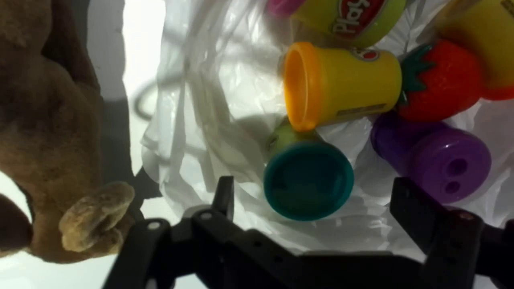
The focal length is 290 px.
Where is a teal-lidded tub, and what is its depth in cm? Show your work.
Location: (308, 182)
Edge pixels: (267, 161), (351, 191)
Size in pixels = sqrt((351 - 267)^2 + (191 - 161)^2) = 89 px
Physical size: about 5.0 cm
Depth = focal length * physical size / size in pixels = 290 * 5.0 / 89 = 16.3 cm
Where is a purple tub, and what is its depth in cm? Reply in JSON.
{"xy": [449, 160], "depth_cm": 15.8}
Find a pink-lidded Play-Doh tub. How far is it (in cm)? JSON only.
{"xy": [357, 18], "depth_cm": 14.3}
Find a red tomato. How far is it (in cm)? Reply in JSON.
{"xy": [445, 82], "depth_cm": 15.2}
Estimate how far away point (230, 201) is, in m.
0.133
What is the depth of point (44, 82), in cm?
13.5
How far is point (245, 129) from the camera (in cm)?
20.4
